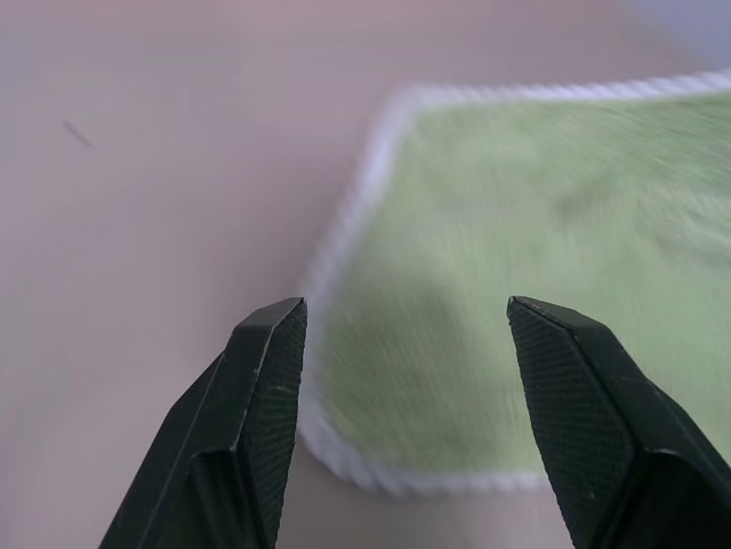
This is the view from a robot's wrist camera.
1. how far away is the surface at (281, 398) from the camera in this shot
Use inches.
approximately 3.1 inches
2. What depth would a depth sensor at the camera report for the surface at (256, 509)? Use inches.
approximately 2.6 inches
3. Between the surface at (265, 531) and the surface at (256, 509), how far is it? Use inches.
approximately 0.2 inches
